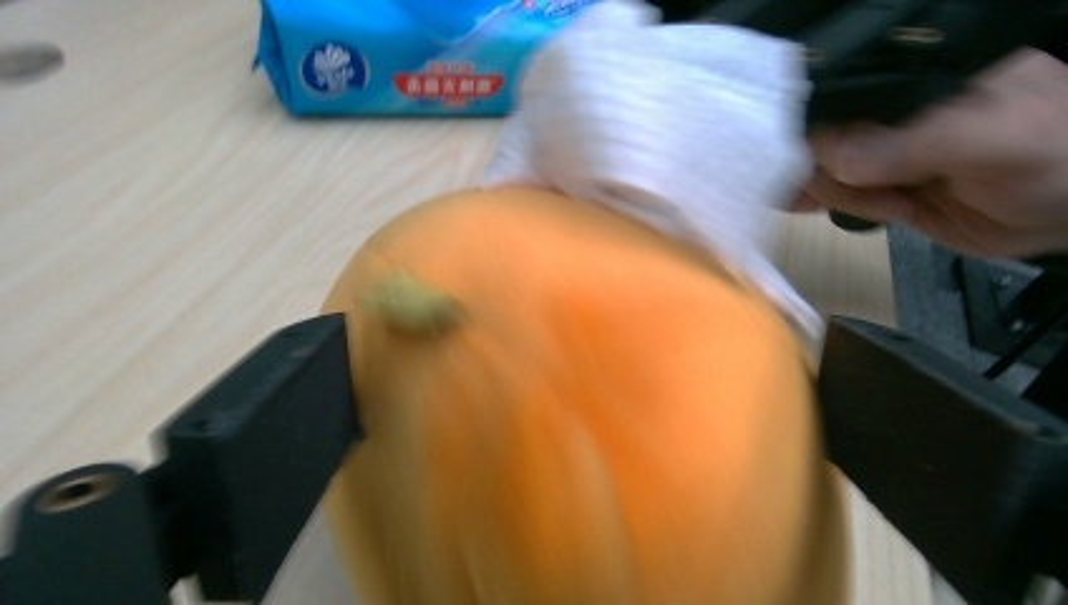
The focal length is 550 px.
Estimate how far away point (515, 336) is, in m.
0.089
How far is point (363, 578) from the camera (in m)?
0.097
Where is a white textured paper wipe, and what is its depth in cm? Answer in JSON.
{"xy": [653, 129], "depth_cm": 10.8}
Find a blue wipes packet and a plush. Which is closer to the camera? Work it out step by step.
Blue wipes packet: at (361, 56), depth ≈ 29.0 cm
Plush: at (588, 467), depth ≈ 9.1 cm
Depths: 9.1 < 29.0
Closer to the camera: plush
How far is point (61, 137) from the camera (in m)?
0.290
